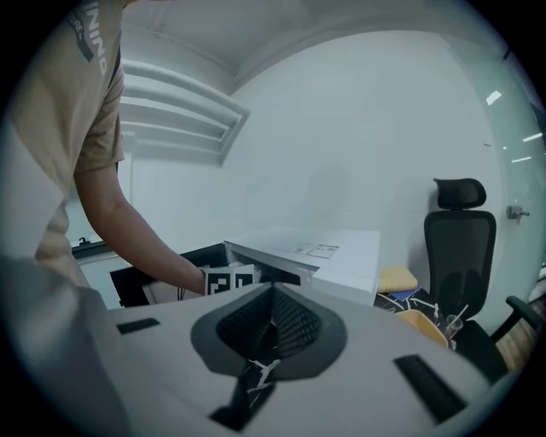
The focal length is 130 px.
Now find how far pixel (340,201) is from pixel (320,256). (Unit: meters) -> 0.60 m.
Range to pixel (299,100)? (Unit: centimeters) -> 75 cm.
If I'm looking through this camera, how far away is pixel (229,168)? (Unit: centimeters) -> 128 cm.
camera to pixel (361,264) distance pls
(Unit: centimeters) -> 18 cm.
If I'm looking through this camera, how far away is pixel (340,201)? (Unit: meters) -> 0.71 m.
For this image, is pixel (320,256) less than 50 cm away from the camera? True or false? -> True.
